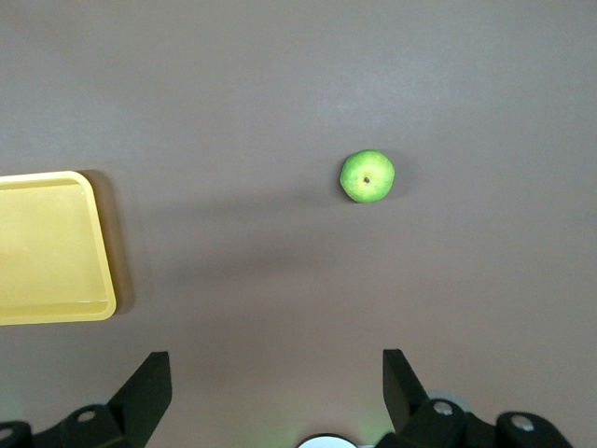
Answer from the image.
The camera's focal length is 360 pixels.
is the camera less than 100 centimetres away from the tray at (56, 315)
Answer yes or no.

yes

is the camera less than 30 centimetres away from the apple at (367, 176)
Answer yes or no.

no

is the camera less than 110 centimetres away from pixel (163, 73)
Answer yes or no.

yes

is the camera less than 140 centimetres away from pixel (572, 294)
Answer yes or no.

yes

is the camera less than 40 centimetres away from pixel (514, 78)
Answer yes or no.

no

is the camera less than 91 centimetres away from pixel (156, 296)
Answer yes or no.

yes

